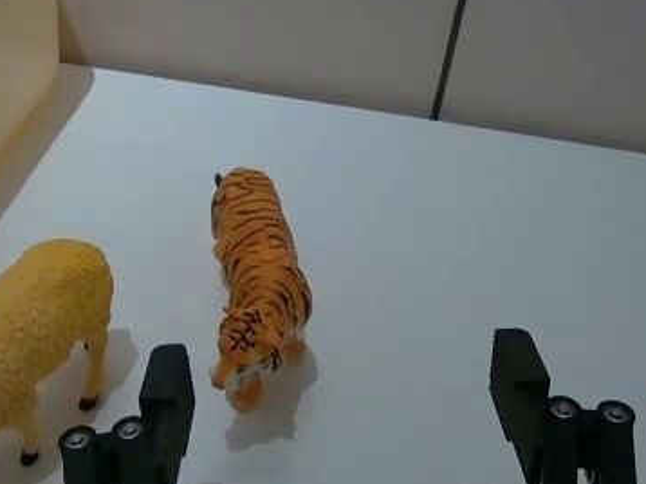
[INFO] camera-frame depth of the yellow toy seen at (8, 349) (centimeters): 18.9
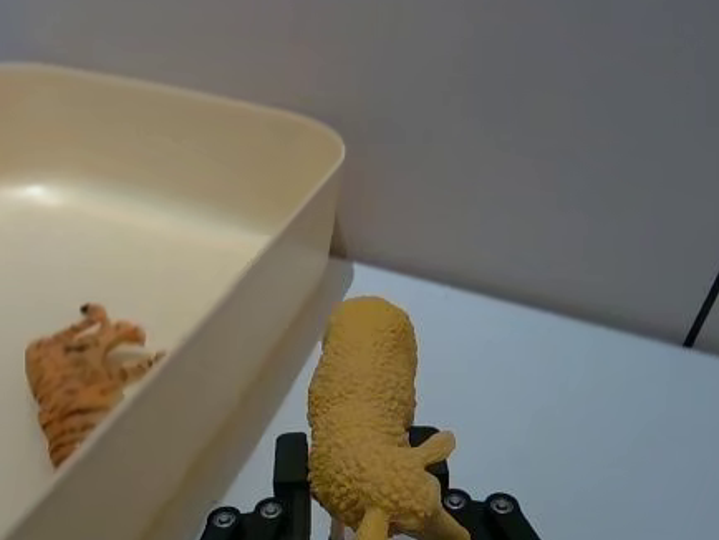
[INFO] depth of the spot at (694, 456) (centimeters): 29.0
